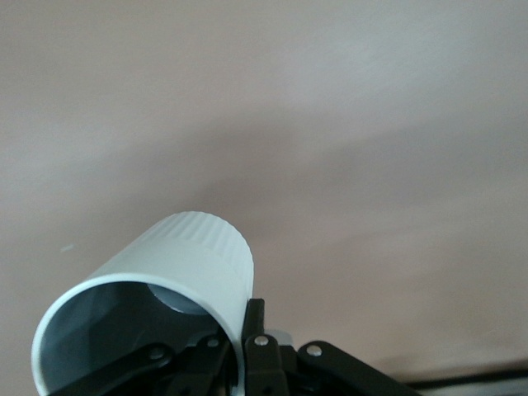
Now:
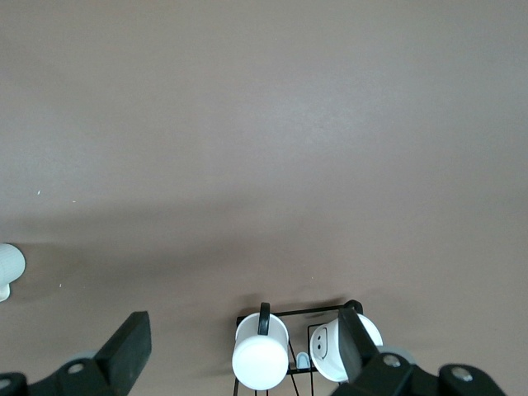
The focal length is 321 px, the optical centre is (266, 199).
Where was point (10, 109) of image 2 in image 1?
out of view
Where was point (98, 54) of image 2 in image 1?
[98, 24]
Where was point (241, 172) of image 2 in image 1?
[363, 193]
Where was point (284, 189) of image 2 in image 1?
[439, 213]
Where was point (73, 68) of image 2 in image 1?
[63, 56]
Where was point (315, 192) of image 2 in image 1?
[495, 213]
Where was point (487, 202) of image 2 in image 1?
out of view
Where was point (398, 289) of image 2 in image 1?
out of view
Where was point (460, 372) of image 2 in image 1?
on the gripper
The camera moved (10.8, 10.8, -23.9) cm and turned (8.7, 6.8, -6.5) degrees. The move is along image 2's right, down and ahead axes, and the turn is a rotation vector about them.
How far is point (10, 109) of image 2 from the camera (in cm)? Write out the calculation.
In image 1: out of view, so can't triangulate
Estimated depth ≈ 57.8 cm
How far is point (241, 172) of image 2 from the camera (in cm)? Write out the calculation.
In image 1: (363, 193)
Lens distortion: small
Without the rotation = (363, 193) rotated by (-8.7, -6.8, 6.5) degrees = (321, 250)
Shift in x = 321 - 241 = 80 px
Pixels from centre = 321 - 266 = 55 px
Depth = (focal length · move right - pixels from centre · move ahead) / shift = (321 · 10.8 - 55 · (-23.9)) / 80 = (3466.8 - (-1314.5)) / 80 = 4781.3 / 80 = 59.8 cm
